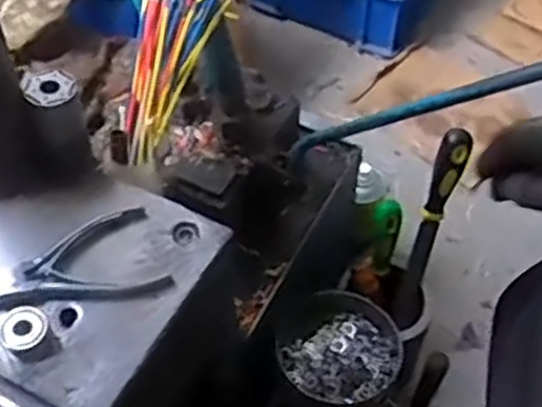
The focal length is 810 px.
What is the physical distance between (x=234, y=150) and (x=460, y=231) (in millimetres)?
508

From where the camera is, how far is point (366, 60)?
4.564 feet

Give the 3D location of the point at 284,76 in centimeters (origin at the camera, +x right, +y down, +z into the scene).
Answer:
(2.3, -21.2, 135.8)

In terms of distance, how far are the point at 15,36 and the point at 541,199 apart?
50.4 centimetres

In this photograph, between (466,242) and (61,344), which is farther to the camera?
(466,242)

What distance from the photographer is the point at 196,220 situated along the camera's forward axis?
60.8 centimetres

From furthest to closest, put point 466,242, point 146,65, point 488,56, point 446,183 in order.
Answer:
point 488,56 → point 466,242 → point 446,183 → point 146,65

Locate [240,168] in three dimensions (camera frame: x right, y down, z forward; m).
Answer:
(-0.028, -0.032, 0.756)

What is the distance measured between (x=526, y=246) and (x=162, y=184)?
24.14 inches

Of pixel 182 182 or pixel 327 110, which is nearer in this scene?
pixel 182 182

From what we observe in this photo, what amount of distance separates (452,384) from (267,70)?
2.044ft

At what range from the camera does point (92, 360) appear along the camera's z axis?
1.752ft

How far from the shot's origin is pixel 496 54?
1.412 metres

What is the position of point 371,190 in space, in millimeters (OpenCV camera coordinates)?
(124, -16, 997)

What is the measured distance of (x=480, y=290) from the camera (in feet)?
3.545

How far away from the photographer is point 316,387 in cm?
79.3

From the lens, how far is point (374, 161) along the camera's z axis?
50.73 inches

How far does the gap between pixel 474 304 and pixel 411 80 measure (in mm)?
393

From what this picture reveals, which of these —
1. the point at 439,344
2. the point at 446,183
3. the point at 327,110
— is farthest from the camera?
the point at 327,110

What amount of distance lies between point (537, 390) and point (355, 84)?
2.872ft

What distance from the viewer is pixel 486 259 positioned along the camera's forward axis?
3.768 feet

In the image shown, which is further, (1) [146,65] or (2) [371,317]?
(2) [371,317]

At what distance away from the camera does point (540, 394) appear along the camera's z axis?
1.768ft
